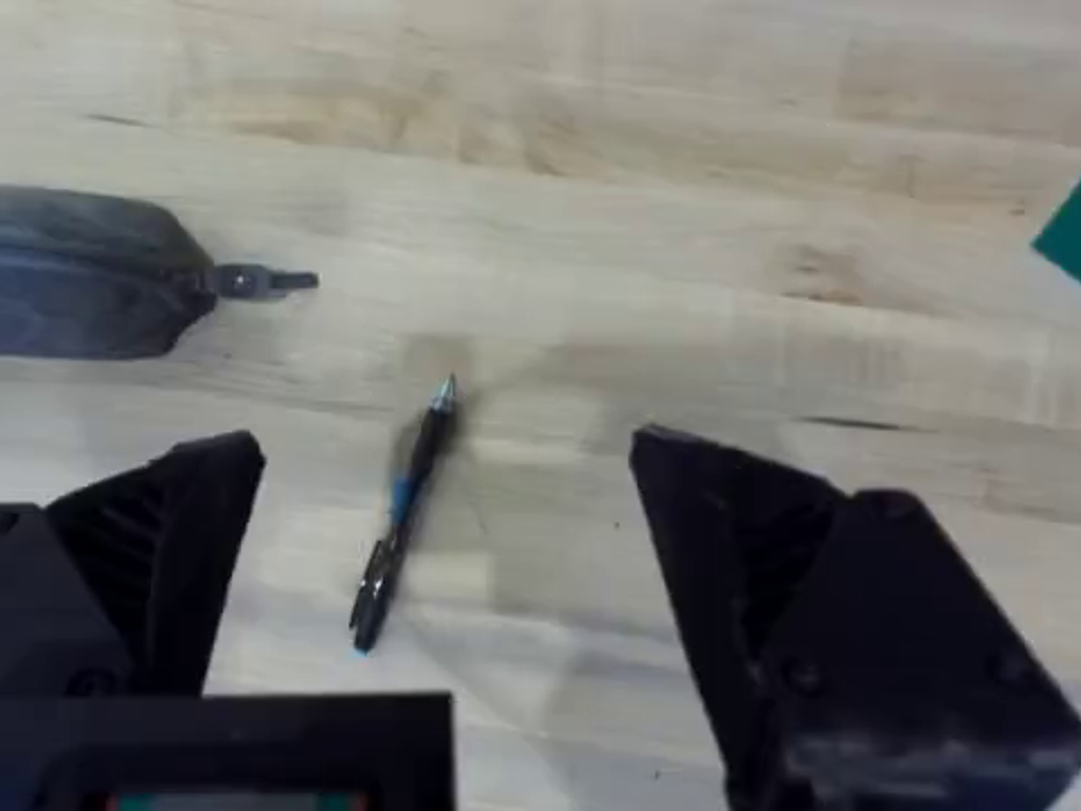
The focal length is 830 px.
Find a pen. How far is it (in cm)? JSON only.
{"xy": [438, 426], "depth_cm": 41.1}
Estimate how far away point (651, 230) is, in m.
0.411
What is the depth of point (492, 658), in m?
0.416
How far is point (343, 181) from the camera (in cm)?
42.0
